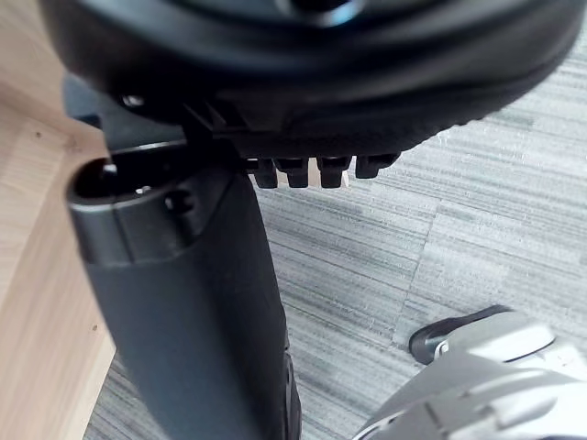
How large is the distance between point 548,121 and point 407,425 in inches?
25.88

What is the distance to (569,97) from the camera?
1.789ft

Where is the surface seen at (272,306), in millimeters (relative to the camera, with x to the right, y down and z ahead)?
(-7, 22, 72)

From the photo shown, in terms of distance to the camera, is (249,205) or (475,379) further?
(475,379)

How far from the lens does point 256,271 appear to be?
63 millimetres

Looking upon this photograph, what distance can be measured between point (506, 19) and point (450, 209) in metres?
0.586

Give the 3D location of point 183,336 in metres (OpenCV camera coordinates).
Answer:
(-0.022, 0.021, 0.052)

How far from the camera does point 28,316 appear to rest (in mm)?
467

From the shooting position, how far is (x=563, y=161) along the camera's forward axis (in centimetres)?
52.4

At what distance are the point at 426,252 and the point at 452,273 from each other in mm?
60

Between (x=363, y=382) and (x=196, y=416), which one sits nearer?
(x=196, y=416)

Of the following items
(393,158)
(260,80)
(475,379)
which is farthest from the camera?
(475,379)

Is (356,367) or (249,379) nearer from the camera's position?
(249,379)

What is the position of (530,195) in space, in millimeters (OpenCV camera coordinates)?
(440, -54, 526)

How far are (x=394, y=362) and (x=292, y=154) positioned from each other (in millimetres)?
569

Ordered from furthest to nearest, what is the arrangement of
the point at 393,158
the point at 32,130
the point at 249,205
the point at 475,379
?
the point at 32,130 → the point at 475,379 → the point at 393,158 → the point at 249,205

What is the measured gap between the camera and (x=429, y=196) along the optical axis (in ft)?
1.882

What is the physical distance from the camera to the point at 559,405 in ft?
0.493

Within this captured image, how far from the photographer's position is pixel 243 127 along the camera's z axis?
0.177ft

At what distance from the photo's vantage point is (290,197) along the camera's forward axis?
0.656 meters

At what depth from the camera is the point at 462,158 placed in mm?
573

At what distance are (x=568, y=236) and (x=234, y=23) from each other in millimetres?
675

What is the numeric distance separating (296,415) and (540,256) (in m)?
0.591
